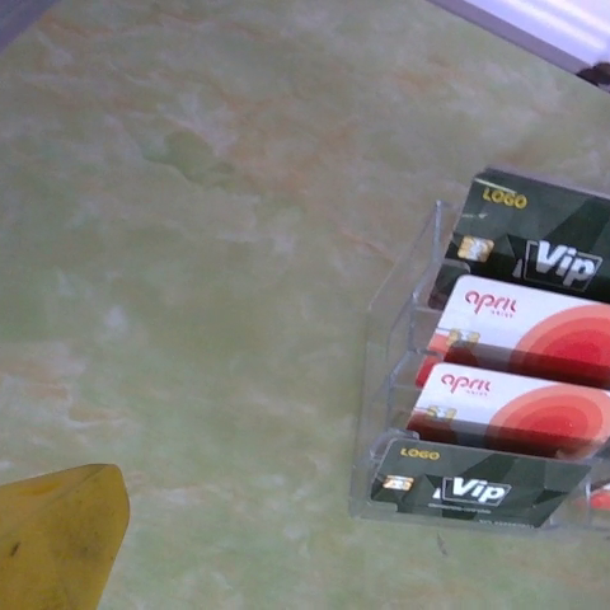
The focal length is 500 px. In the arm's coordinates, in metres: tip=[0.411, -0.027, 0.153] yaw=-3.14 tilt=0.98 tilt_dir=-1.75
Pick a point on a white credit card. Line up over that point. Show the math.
White credit card: at (473, 407)
Going straight down, the gripper lands at: (289, 505)
Offset right in the picture ≈ 0.061 m
Offset up in the picture ≈ 0.034 m
Picture right, in the arm's axes = (cos(yaw), sin(yaw)) = (cos(-3.14), sin(-3.14)) = (-1.000, -0.002)
Picture up, in the arm's axes = (-sin(yaw), cos(yaw)) = (0.002, -1.000)
Move = offset right × picture right + offset up × picture up = 0.061 × (-1.000, -0.002) + 0.034 × (0.002, -1.000) = (-0.061, -0.034) m
Target = tip + move = (0.411, -0.027) + (-0.061, -0.034) = (0.350, -0.061) m
Length of the move = √((-0.061)² + (-0.034)²) = 0.070 m
Lined up already (within 0.02 m)? 0.070 ≥ 0.02, so no
